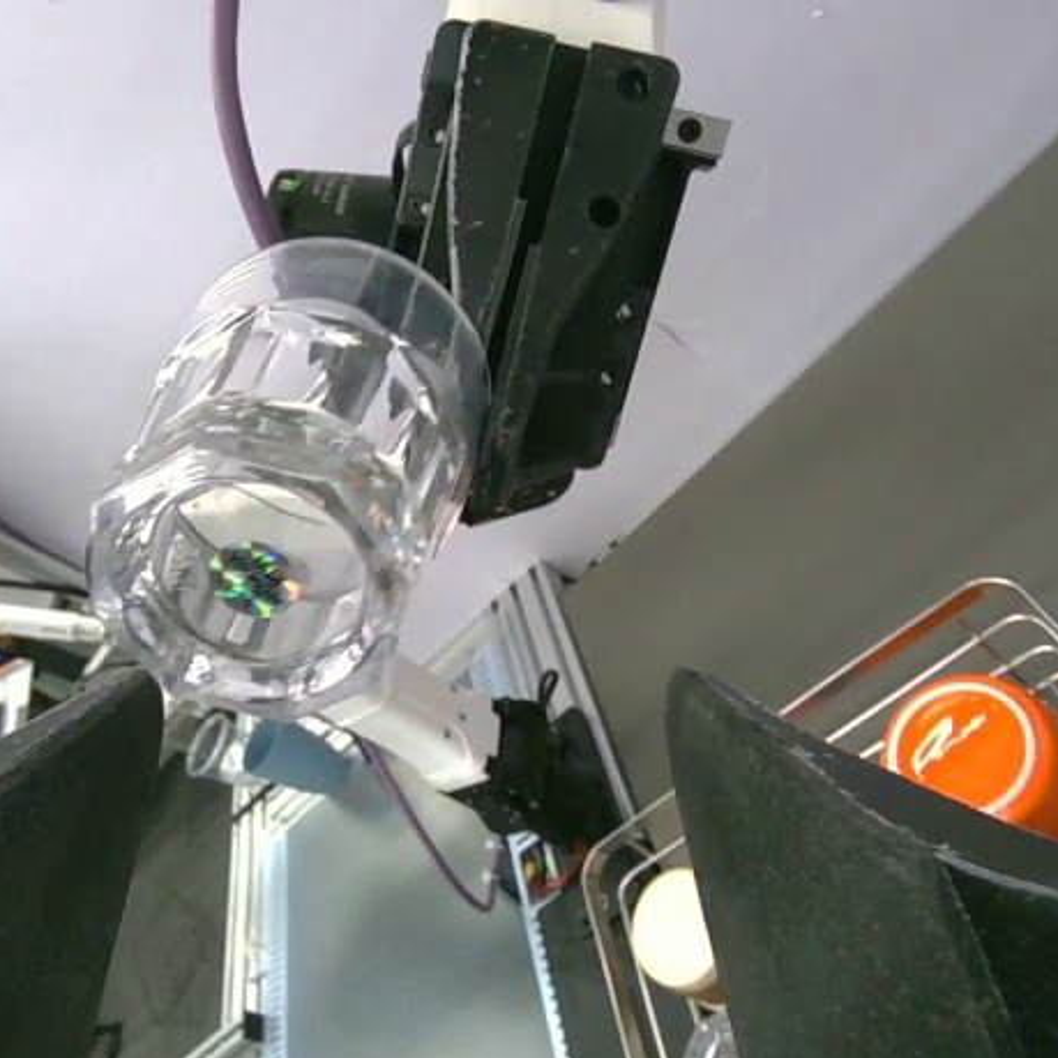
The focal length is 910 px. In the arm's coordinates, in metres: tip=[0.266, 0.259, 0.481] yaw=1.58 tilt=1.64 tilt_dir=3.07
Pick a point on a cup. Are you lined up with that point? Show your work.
Cup: at (286, 496)
Spot straight below the gripper: (413, 683)
Error right in the image ≈ 0.017 m, after correcting for the viewing angle (in raw pixels, the point is left of the landing spot)
Error up in the image ≈ 0.001 m
Image right, in the arm's axes = (cos(yaw), sin(yaw)) = (cos(1.58), sin(1.58)) = (-0.009, 1.000)
Image up, in the arm's axes = (-sin(yaw), cos(yaw)) = (-1.000, -0.009)
Move = error right × image right + error up × image up = 0.017 × (-0.009, 1.000) + 0.001 × (-1.000, -0.009) = (-0.001, 0.017) m
New position = tip + move = (0.266, 0.259) + (-0.001, 0.017) = (0.265, 0.276) m
Distance to move = √((-0.001)² + 0.017²) = 0.017 m
Lined up (within 0.02 m)? 0.017 < 0.02, so yes
